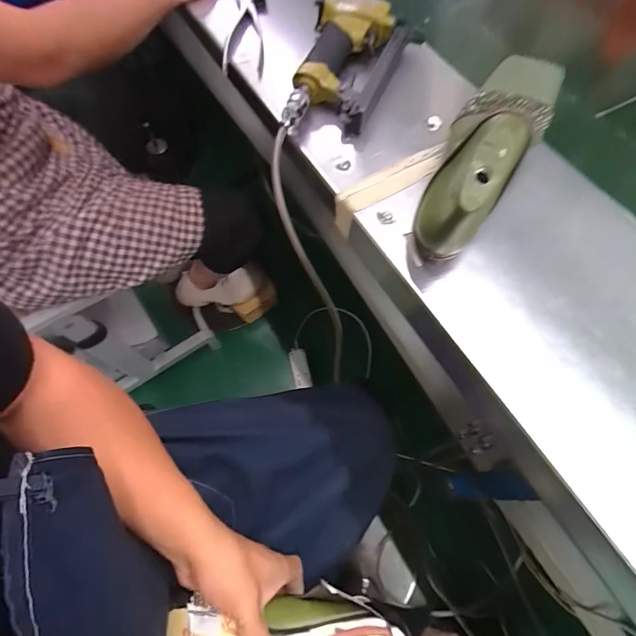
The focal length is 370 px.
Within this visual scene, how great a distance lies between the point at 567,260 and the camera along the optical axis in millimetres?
360

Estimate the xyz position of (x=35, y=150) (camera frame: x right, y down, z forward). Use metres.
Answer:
(-0.423, -0.251, 0.551)

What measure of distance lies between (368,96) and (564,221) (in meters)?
0.251

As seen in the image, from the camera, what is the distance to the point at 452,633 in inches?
28.87

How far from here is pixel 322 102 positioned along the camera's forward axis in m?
0.442

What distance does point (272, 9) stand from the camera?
705mm

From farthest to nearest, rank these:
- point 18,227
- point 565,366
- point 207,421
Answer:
point 18,227
point 207,421
point 565,366

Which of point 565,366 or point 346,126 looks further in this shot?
point 346,126

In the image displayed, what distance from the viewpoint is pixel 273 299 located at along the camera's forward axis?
42.10 inches

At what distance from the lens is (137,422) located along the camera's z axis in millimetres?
353

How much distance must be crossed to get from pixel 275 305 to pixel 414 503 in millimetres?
631

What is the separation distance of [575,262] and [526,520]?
2.130 feet

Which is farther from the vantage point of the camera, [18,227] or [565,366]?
[18,227]

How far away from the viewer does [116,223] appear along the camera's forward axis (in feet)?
1.944

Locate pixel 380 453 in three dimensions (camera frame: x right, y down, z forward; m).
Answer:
(0.079, 0.170, 0.463)

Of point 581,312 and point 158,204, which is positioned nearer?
point 581,312

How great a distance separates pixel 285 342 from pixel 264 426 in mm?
697

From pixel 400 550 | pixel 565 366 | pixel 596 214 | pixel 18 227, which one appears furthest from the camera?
pixel 400 550

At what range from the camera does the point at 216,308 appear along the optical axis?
1.108 meters

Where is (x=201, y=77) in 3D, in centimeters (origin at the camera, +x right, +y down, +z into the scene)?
(-43.3, -89.3, 136.9)

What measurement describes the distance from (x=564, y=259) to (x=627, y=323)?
7.9 cm

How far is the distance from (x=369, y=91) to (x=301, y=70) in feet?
0.266

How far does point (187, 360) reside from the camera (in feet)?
3.703
